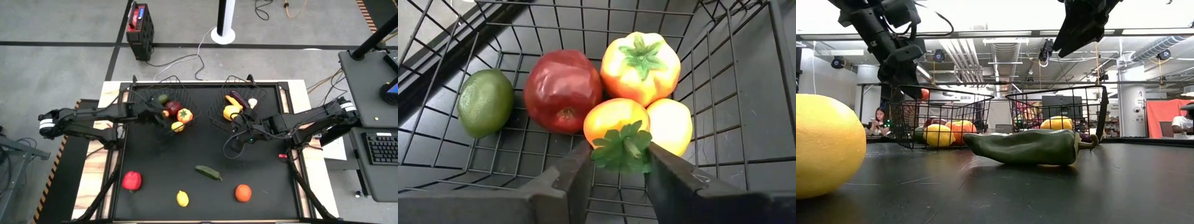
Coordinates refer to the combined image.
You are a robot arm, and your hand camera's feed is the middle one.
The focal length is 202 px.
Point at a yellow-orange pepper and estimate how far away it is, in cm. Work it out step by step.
Pixel: (642, 59)
Edge pixels: (605, 85), (674, 52)
Size in the image = √((674 − 605)² + (85 − 52)²) = 76 px
Actual size ≈ 7.3 cm
Depth = focal length × actual size / size in the image = 202 × 7.3 / 76 = 19.4 cm
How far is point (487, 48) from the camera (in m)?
0.271
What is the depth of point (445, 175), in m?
0.223
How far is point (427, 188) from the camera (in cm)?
21.9
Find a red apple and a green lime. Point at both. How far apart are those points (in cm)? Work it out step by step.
Red apple: pixel (561, 90), depth ≈ 17.1 cm
Green lime: pixel (486, 101), depth ≈ 19.5 cm
Difference across the image ≈ 7.8 cm
Depth difference = 19.5 − 17.1 = 2.4 cm
Distance = √(difference across the image² + depth difference²) = √(7.8² + 2.4²) = 8.2 cm
